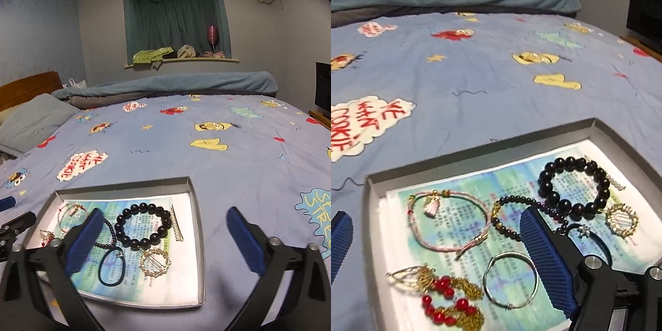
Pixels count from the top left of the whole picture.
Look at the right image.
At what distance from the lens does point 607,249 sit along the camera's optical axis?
21.4 cm

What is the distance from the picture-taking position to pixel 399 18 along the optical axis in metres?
0.798

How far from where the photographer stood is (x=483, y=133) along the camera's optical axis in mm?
325

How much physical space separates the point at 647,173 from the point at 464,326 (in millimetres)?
246

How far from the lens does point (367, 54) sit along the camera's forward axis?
0.516m

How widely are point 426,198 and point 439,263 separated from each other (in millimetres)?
72

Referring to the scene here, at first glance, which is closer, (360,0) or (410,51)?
(410,51)

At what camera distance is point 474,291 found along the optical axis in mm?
181

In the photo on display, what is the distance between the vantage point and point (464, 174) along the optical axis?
268 mm

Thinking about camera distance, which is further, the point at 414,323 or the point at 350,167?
the point at 350,167

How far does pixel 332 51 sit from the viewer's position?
532 mm

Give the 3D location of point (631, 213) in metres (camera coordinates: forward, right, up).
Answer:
(0.247, 0.153, -0.054)

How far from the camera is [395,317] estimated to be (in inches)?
6.04

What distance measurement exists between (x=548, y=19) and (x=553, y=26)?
6.12 inches

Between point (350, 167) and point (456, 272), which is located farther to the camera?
point (350, 167)

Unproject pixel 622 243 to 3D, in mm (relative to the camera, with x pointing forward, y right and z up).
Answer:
(221, 130, -78)

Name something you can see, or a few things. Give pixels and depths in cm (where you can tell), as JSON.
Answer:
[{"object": "blue cartoon-print cover", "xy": [437, 75], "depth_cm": 44.7}, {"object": "shallow grey tray", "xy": [373, 200], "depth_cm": 21.8}, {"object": "folded blanket", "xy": [421, 2], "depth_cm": 86.5}, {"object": "round gold brooch", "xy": [621, 219], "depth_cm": 24.1}, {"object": "silver bangle", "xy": [511, 281]}, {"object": "big black bead bracelet", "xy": [573, 184]}]

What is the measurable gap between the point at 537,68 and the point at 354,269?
0.499 metres
